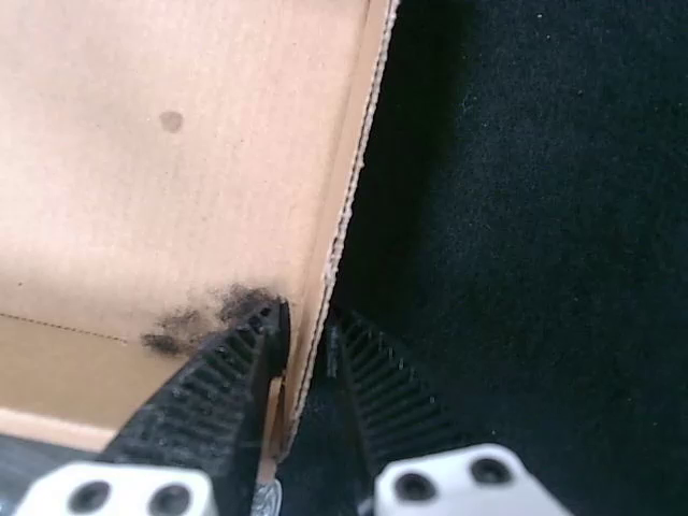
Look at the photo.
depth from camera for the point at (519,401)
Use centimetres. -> 15.3 cm.
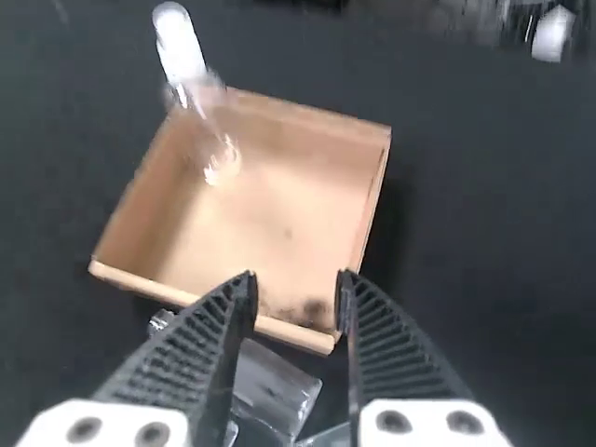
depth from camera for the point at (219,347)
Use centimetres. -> 9.8 cm.
